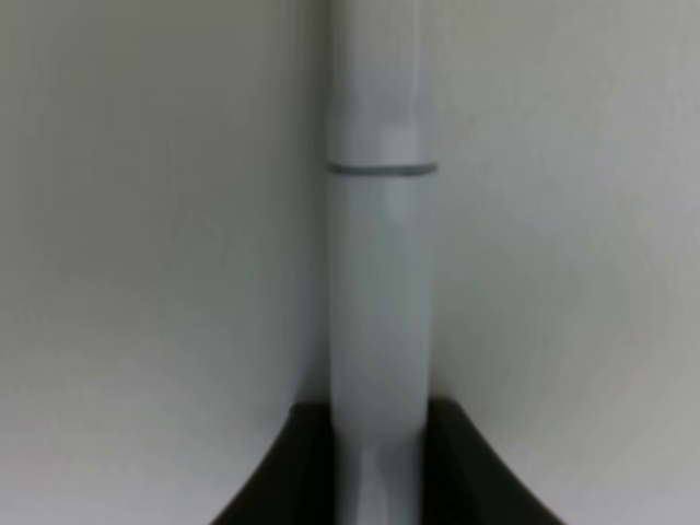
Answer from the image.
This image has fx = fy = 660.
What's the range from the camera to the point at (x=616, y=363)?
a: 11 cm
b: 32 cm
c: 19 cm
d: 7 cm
a: 11 cm
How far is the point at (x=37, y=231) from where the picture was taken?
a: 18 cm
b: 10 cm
b: 10 cm
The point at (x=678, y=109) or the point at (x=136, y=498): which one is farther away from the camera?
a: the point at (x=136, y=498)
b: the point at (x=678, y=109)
a: the point at (x=136, y=498)
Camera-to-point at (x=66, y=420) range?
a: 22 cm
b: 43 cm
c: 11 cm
c: 11 cm
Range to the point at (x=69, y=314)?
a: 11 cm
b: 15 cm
a: 11 cm
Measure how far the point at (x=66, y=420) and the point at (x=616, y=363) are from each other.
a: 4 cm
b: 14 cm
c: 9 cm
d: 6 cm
c: 9 cm
